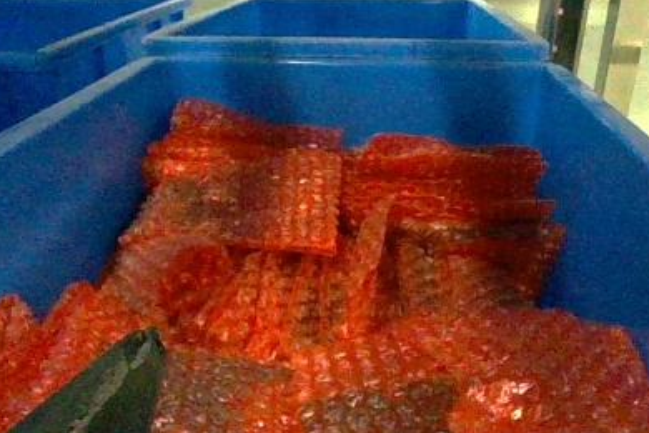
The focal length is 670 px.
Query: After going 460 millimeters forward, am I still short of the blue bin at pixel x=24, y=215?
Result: no
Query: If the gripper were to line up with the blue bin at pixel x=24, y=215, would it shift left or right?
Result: left
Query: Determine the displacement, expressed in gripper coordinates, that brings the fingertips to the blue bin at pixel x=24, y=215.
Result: left 191 millimeters, then down 112 millimeters, then forward 216 millimeters
